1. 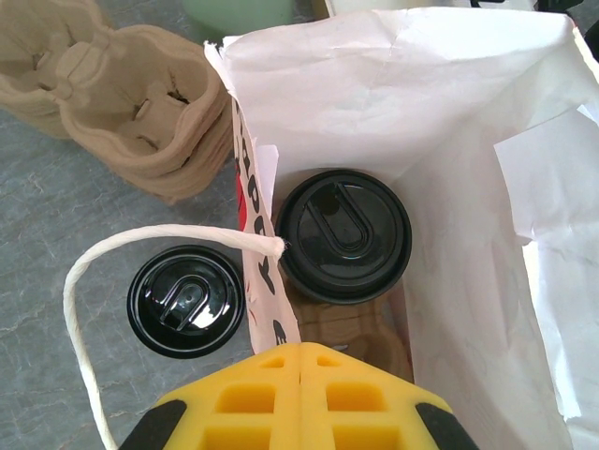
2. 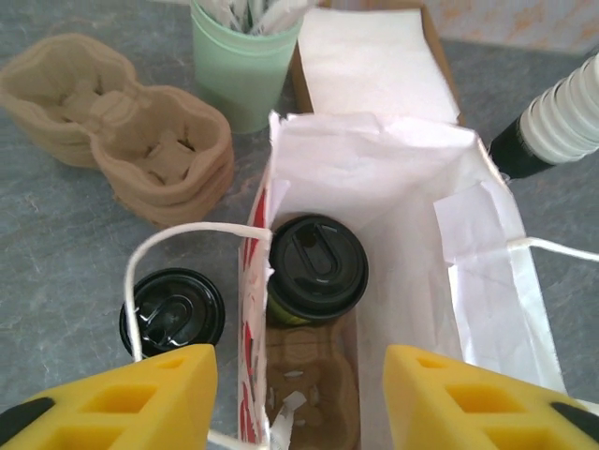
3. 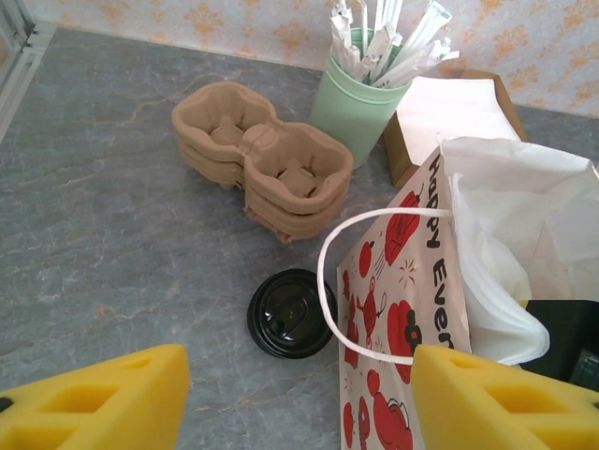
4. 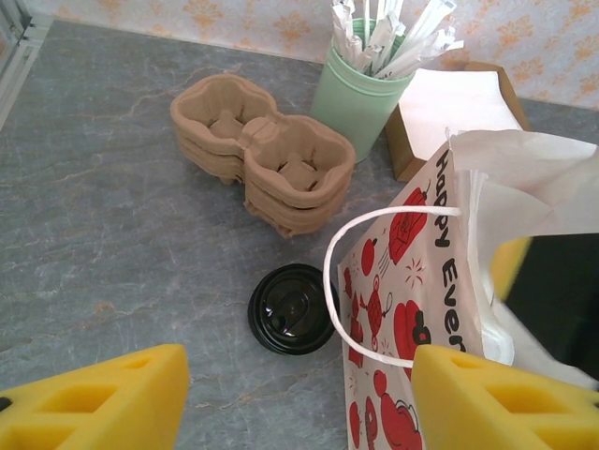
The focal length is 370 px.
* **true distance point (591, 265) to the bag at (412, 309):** 11.7 centimetres.
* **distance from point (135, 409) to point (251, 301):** 30.9 centimetres.
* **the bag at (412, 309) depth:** 25.1 centimetres.
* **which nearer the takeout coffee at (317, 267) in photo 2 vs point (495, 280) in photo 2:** Point (495, 280) in photo 2.
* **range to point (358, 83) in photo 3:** 40.4 centimetres.
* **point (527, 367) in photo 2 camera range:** 18.2 centimetres.
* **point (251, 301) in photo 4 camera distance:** 37.1 centimetres.
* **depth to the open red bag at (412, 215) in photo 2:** 26.0 centimetres.
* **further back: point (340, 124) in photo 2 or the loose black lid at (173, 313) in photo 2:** The loose black lid at (173, 313) in photo 2.
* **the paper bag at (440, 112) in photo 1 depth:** 19.0 centimetres.
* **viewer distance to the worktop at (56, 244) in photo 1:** 34.9 centimetres.
